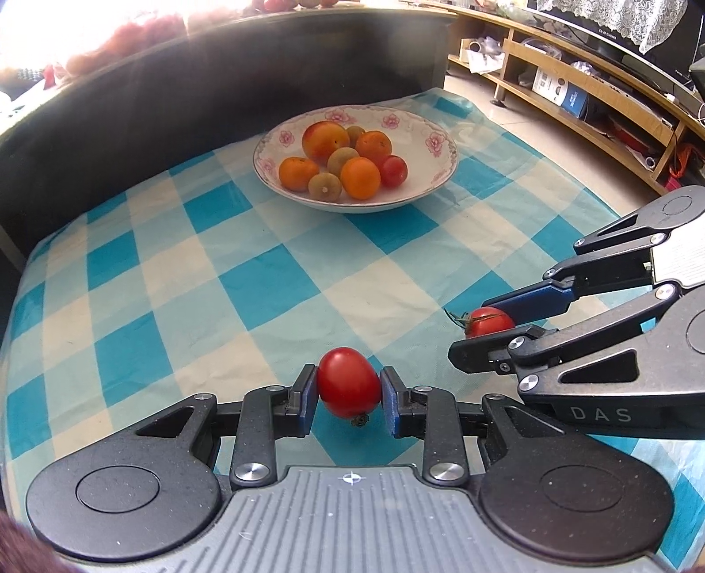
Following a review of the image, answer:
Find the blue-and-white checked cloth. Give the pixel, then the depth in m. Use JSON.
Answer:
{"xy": [264, 282], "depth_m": 0.227}

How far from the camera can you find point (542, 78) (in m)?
0.92

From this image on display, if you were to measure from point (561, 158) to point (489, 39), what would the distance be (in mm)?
694

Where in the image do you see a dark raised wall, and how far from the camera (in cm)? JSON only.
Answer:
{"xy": [176, 101], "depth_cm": 26.8}

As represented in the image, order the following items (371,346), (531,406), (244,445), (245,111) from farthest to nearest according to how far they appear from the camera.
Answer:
(245,111) → (371,346) → (531,406) → (244,445)

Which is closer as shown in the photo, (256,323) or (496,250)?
(256,323)

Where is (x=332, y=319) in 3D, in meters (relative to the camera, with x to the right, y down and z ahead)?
(-0.013, 0.021, 0.209)

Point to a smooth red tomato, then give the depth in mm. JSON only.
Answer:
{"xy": [348, 382], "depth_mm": 138}

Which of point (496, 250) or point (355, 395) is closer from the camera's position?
point (355, 395)

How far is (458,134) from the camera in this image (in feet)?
1.14

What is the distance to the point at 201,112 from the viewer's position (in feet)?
0.97

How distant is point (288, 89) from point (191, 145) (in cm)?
12.8

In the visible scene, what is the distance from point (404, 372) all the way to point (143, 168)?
1.120 feet

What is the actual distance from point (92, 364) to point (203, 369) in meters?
0.09

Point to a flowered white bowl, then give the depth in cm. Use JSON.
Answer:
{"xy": [436, 185], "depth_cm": 23.7}

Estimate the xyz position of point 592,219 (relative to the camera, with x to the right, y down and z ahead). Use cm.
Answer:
(23.6, -6.8, 25.9)

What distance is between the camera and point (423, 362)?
0.627 ft

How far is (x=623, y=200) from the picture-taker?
78.1 centimetres

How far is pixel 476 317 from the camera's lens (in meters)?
0.16

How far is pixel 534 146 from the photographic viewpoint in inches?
36.74

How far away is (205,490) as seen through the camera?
47 millimetres
